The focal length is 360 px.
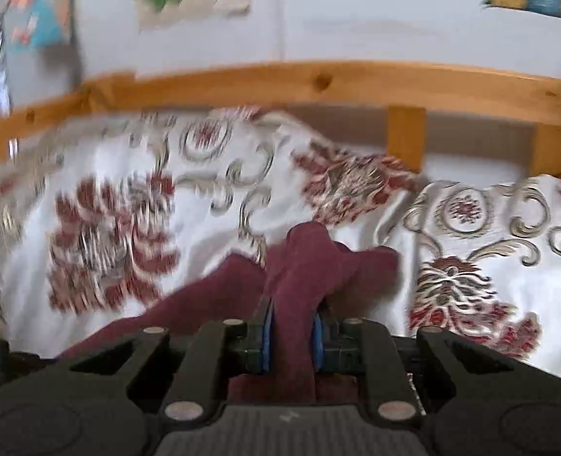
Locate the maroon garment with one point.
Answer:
(302, 271)

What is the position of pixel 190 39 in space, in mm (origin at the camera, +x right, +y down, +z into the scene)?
(-160, -329, 562)

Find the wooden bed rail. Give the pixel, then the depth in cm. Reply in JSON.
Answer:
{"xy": [336, 80], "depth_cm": 43.8}

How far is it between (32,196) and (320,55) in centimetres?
43.7

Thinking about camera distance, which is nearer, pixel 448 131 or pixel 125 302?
pixel 125 302

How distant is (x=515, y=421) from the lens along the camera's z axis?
1.77 inches

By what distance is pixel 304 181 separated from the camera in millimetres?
443

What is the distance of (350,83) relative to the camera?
0.433m

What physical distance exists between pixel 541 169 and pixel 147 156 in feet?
1.640

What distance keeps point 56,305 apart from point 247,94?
1.231ft

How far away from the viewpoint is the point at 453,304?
0.254 meters

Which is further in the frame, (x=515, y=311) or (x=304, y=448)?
(x=515, y=311)

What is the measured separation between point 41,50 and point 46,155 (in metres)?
0.625

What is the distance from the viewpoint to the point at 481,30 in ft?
1.236

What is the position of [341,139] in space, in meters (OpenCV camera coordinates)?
(0.084, -0.122, 0.489)

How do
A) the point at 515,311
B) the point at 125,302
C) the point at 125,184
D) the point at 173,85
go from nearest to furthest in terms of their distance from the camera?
the point at 515,311 < the point at 125,302 < the point at 125,184 < the point at 173,85

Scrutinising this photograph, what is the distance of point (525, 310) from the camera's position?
22.5 cm

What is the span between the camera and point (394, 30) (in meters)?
0.430

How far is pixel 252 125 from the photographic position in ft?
1.564
